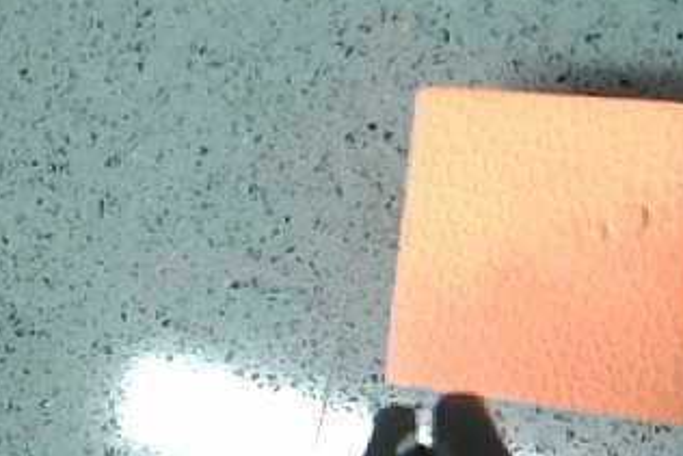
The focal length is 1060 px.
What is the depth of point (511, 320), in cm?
20.4
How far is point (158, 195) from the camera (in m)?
0.29
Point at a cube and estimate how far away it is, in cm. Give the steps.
Pixel: (554, 251)
Endpoints: (539, 402), (567, 96)
Size in pixels = √((567 − 539)² + (402 − 96)²) = 307 px
Actual size ≈ 5.9 cm
Depth = focal length × actual size ÷ size in pixels = 1060 × 5.9 ÷ 307 = 20.4 cm
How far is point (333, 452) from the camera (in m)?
0.28
